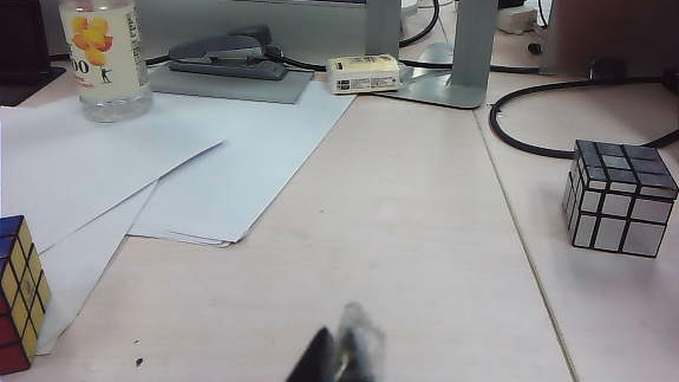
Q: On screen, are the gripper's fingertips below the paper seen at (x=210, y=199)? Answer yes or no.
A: yes
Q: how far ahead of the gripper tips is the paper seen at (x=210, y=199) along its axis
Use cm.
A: 25.9 centimetres
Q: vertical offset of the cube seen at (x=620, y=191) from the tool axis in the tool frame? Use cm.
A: 14.0 centimetres down
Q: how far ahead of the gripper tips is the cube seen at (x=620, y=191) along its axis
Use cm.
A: 22.3 centimetres
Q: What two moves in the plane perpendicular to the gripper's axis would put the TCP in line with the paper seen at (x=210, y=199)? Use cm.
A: 13.0 centimetres left / 18.2 centimetres down
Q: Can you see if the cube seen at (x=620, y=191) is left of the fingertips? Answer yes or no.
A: no
